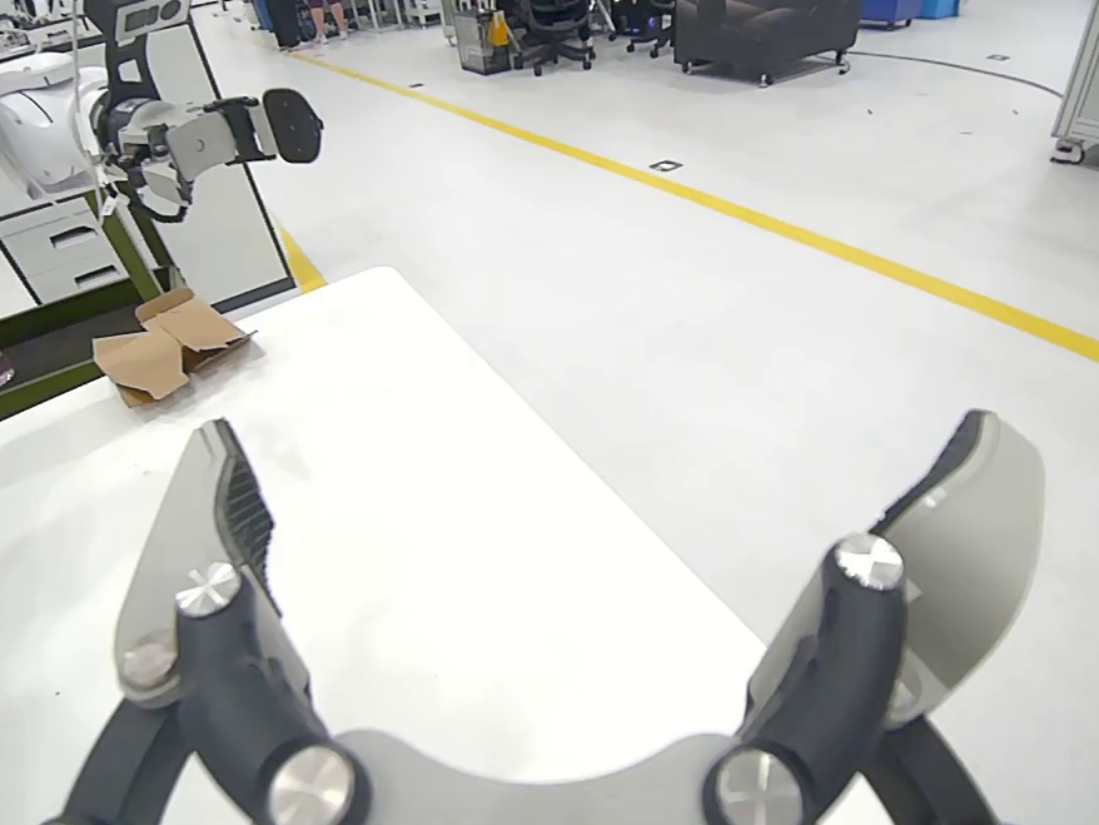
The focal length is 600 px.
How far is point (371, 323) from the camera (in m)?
0.719
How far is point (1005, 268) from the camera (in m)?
1.835
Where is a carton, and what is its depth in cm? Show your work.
Location: (185, 332)
Edges: (113, 381), (212, 309)
Apparent size = √((212 - 113)² + (381 - 309)²) = 122 px
True size ≈ 13.8 cm
Distance = focal length × true size / apparent size = 600 × 13.8 / 122 = 67.9 cm
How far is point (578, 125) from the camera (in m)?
3.264
